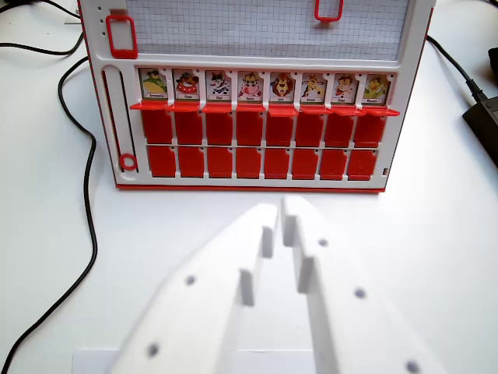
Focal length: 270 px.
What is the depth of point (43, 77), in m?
0.368
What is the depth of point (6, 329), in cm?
25.9
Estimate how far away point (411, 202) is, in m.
0.322
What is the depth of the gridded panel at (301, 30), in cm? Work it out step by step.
True size ~ 24.2 cm
Opposite edges: (136, 30), (401, 30)
Apparent size = 401 - 136 = 265 px
Depth = focal length * true size / apparent size = 270 * 24.2 / 265 = 24.7 cm
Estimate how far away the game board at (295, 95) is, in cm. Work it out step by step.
True size ~ 30.8 cm
Opposite edges: (97, 95), (409, 95)
Apparent size = 409 - 97 = 312 px
Depth = focal length * true size / apparent size = 270 * 30.8 / 312 = 26.7 cm
